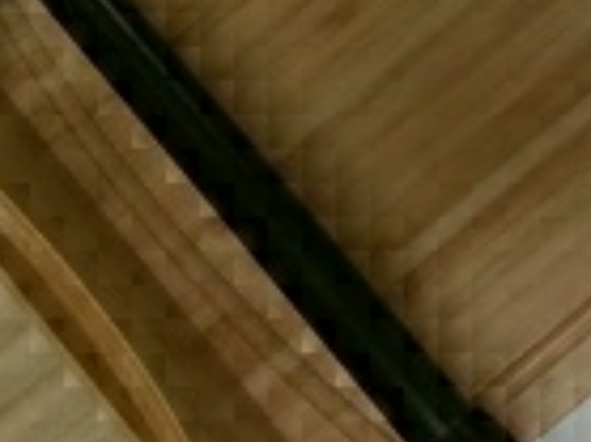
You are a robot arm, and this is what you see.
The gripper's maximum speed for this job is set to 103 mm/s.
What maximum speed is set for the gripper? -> 103 mm/s
Checking: how far is pixel x=482, y=146 from my camera right now in metres? -> Approximately 0.443 m
Find the distance between pixel x=248, y=116 and the camera. Report lengths in metres. -> Approximately 0.462 m
Work out how far the board @ x=482, y=27 is from the camera's viewpoint. Report lengths in metres. -> Approximately 0.446 m
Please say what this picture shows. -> It is a blurry close-up of brown, wood-like surfaces with a long black bar or strip running diagonally across them and a curved brown edge at the lower left.
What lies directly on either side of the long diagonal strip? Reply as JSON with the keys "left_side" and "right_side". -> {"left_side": "brown wood-like surface", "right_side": "brown wood-like surface"}
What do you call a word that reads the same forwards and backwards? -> A palindrome
Along the viewing direction, how far away is the dark bar handle @ x=227, y=197 in metres? -> Approximately 0.396 m
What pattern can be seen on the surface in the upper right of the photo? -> Streaky lines like wood grain
